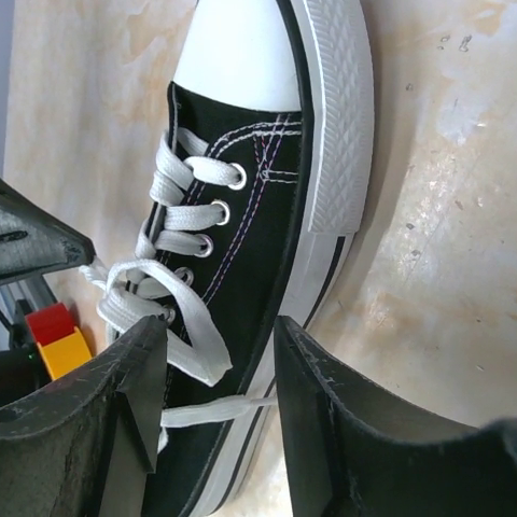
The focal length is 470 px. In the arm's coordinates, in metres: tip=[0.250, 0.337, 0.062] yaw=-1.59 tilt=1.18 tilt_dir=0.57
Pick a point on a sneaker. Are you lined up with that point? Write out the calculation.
Sneaker: at (250, 228)
Going straight down, the gripper lands at: (321, 316)
Gap right in the image ≈ -0.006 m
Gap up in the image ≈ 0.032 m
Image right, in the arm's axes = (cos(yaw), sin(yaw)) = (cos(-1.59), sin(-1.59)) = (-0.019, -1.000)
Image up, in the arm's axes = (-sin(yaw), cos(yaw)) = (1.000, -0.019)
Move = gap right × image right + gap up × image up = -0.006 × (-0.019, -1.000) + 0.032 × (1.000, -0.019) = (0.032, 0.005) m
Target = tip + move = (0.250, 0.337) + (0.032, 0.005) = (0.282, 0.342) m
Distance to move = √(0.032² + 0.005²) = 0.032 m
Lined up (within 0.02 m)? 0.032 ≥ 0.02, so no
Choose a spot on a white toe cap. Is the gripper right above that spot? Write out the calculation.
White toe cap: at (237, 67)
Going straight down, the gripper lands at: (321, 316)
Gap right in the image ≈ 0.000 m
Gap up in the image ≈ 0.085 m
Image right, in the arm's axes = (cos(yaw), sin(yaw)) = (cos(-1.59), sin(-1.59)) = (-0.019, -1.000)
Image up, in the arm's axes = (-sin(yaw), cos(yaw)) = (1.000, -0.019)
Move = gap right × image right + gap up × image up = 0.000 × (-0.019, -1.000) + 0.085 × (1.000, -0.019) = (0.085, -0.002) m
Target = tip + move = (0.250, 0.337) + (0.085, -0.002) = (0.335, 0.335) m
Distance to move = √(0.085² + (-0.002)²) = 0.085 m
Lined up (within 0.02 m)? 0.085 ≥ 0.02, so no
